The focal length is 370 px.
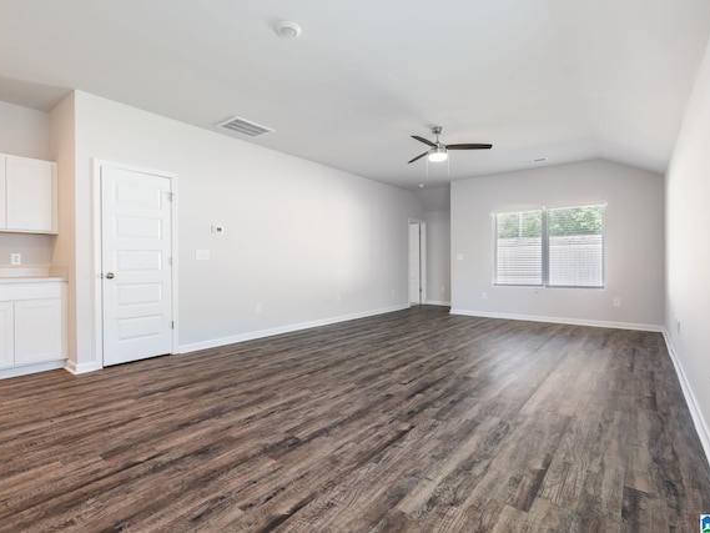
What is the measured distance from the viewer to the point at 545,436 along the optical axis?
240 centimetres

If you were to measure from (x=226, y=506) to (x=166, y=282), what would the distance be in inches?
132

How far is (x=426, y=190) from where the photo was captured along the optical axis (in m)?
8.97

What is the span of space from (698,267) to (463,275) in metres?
5.12

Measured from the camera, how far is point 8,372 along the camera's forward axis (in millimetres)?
3577

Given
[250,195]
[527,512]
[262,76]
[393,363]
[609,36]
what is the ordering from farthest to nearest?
[250,195] > [393,363] > [262,76] > [609,36] > [527,512]

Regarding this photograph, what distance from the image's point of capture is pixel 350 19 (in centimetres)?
262

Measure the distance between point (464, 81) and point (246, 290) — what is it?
3784 millimetres

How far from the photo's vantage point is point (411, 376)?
3617mm

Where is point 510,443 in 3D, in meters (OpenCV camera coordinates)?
(0.96, 1.09, 2.29)

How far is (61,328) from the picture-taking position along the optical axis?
3847 millimetres

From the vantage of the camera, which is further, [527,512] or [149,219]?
[149,219]

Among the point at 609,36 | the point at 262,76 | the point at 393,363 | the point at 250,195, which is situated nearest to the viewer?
the point at 609,36

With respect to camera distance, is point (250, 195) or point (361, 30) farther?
point (250, 195)

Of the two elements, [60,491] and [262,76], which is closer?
[60,491]

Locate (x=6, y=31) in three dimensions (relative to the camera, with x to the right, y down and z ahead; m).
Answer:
(-2.65, -1.78, 2.75)

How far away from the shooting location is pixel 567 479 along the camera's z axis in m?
1.92

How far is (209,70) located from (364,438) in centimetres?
335

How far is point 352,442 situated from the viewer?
2.30 m

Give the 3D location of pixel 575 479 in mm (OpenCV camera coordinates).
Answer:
(1133, 1097, 1919)

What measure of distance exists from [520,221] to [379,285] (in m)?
3.09

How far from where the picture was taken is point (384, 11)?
2.55 metres

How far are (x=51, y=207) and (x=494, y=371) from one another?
5046 millimetres
